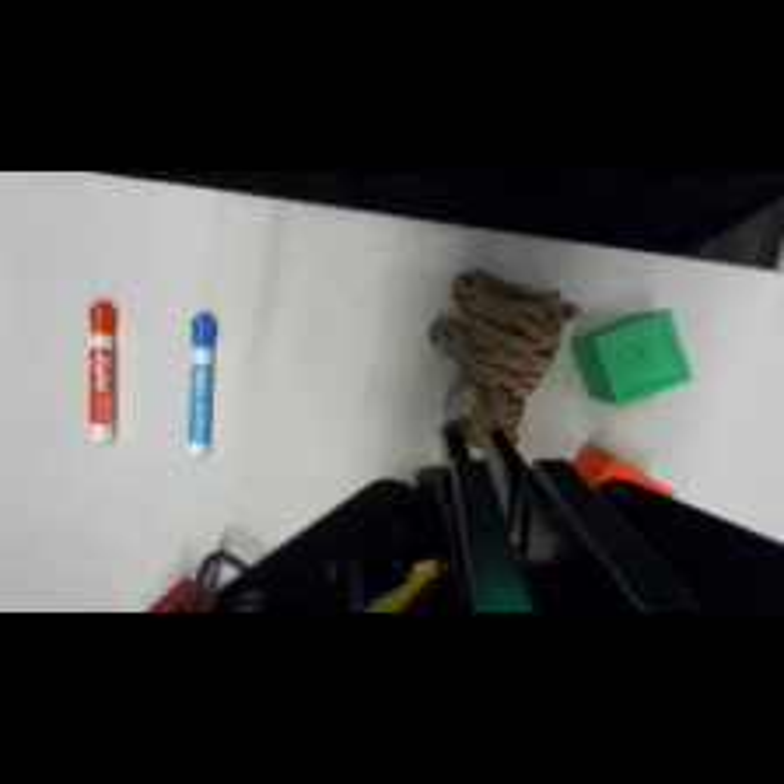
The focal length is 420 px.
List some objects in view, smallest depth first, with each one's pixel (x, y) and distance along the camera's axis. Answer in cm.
- tiger plush toy: [509, 341]; 31.2 cm
- green cube: [635, 358]; 31.9 cm
- orange block: [593, 463]; 34.5 cm
- blue marker: [204, 330]; 36.7 cm
- red marker: [103, 316]; 37.1 cm
- red object: [103, 316]; 37.1 cm
- red object: [103, 362]; 37.4 cm

